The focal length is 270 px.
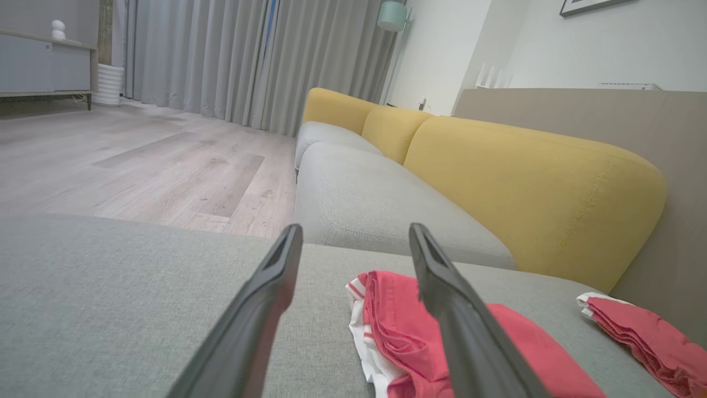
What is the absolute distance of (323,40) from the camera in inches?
125.15

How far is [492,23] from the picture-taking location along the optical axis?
164.6 centimetres

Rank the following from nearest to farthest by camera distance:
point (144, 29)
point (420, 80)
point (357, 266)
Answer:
point (357, 266) → point (420, 80) → point (144, 29)

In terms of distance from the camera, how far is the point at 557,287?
506 mm

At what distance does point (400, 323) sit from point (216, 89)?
3720 mm

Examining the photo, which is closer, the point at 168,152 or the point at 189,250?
the point at 189,250

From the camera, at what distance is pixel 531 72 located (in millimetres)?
1568

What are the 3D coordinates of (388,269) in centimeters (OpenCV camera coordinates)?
(5.1, 8.4, 38.9)

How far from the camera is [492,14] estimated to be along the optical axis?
1.63 metres

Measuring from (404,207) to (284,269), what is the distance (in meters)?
0.67

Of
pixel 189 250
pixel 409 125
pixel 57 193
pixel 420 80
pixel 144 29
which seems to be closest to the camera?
pixel 189 250

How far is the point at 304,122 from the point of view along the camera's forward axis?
255.7 cm

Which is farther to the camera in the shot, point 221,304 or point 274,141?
point 274,141

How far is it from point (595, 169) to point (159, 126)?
2.83 metres

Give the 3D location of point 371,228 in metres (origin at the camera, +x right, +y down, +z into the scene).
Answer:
(0.041, 0.039, 0.604)

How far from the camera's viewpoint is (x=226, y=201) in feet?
4.25

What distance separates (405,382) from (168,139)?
2361 mm

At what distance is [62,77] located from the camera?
175.7cm

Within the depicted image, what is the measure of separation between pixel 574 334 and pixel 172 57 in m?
4.03

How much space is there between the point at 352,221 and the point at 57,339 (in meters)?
0.48

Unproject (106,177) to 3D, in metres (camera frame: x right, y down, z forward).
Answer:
(-1.112, -0.150, 1.174)

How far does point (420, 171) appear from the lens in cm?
144.3

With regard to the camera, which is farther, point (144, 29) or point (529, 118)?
point (144, 29)
